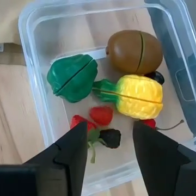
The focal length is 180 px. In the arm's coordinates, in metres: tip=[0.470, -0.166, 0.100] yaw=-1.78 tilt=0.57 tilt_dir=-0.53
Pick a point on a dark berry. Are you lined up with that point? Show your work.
Dark berry: pixel (111, 137)
Spot straight below the gripper: (91, 131)
Gap right in the picture ≈ 0.024 m
Gap up in the picture ≈ -0.007 m
Picture right, in the arm's axes = (cos(yaw), sin(yaw)) = (cos(-1.78), sin(-1.78)) = (-0.208, -0.978)
Picture up, in the arm's axes = (-sin(yaw), cos(yaw)) = (0.978, -0.208)
Move = gap right * picture right + gap up * picture up = 0.024 * (-0.208, -0.978) + (-0.007) * (0.978, -0.208) = (-0.012, -0.022) m
Target = tip + move = (0.470, -0.166) + (-0.012, -0.022) = (0.458, -0.188) m
Distance to move = sqrt((-0.012)^2 + (-0.022)^2) = 0.025 m
Lined up (within 0.02 m)? 0.025 >= 0.02, so no
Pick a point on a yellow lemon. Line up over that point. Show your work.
Yellow lemon: pixel (140, 97)
Spot straight below the gripper: (91, 131)
Gap right in the picture ≈ 0.048 m
Gap up in the picture ≈ 0.035 m
Picture right, in the arm's axes = (cos(yaw), sin(yaw)) = (cos(-1.78), sin(-1.78)) = (-0.208, -0.978)
Picture up, in the arm's axes = (-sin(yaw), cos(yaw)) = (0.978, -0.208)
Move = gap right * picture right + gap up * picture up = 0.048 * (-0.208, -0.978) + 0.035 * (0.978, -0.208) = (0.024, -0.054) m
Target = tip + move = (0.470, -0.166) + (0.024, -0.054) = (0.494, -0.220) m
Distance to move = sqrt(0.024^2 + (-0.054)^2) = 0.059 m
Already lined up (within 0.02 m)? 0.059 >= 0.02, so no
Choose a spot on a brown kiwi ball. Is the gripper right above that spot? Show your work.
Brown kiwi ball: pixel (134, 52)
Spot straight below the gripper: (91, 131)
Gap right in the picture ≈ 0.042 m
Gap up in the picture ≈ 0.085 m
Picture right, in the arm's axes = (cos(yaw), sin(yaw)) = (cos(-1.78), sin(-1.78)) = (-0.208, -0.978)
Picture up, in the arm's axes = (-sin(yaw), cos(yaw)) = (0.978, -0.208)
Move = gap right * picture right + gap up * picture up = 0.042 * (-0.208, -0.978) + 0.085 * (0.978, -0.208) = (0.074, -0.059) m
Target = tip + move = (0.470, -0.166) + (0.074, -0.059) = (0.544, -0.225) m
Distance to move = sqrt(0.074^2 + (-0.059)^2) = 0.095 m
Lined up (within 0.02 m)? 0.095 >= 0.02, so no
